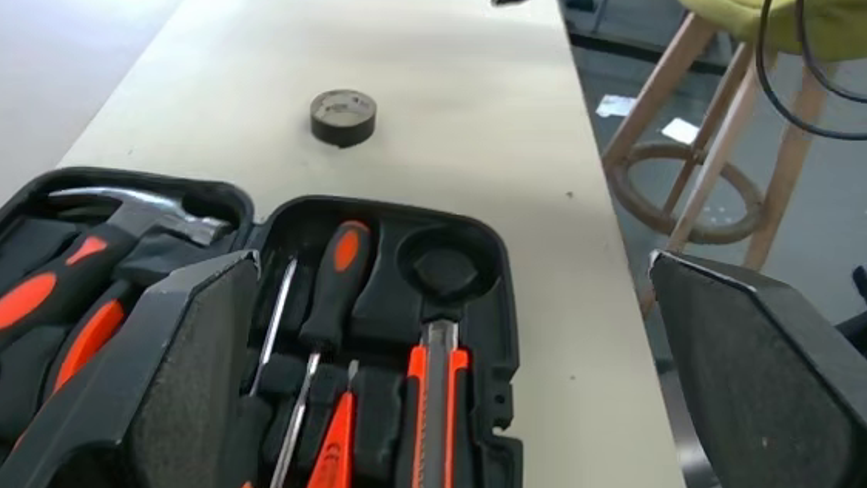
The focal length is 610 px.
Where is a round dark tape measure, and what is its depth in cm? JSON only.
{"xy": [343, 115], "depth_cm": 45.0}
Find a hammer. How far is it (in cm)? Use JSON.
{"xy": [56, 294], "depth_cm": 29.2}
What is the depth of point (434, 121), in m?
0.47
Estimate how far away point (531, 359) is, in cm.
30.7
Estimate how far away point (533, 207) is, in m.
0.40
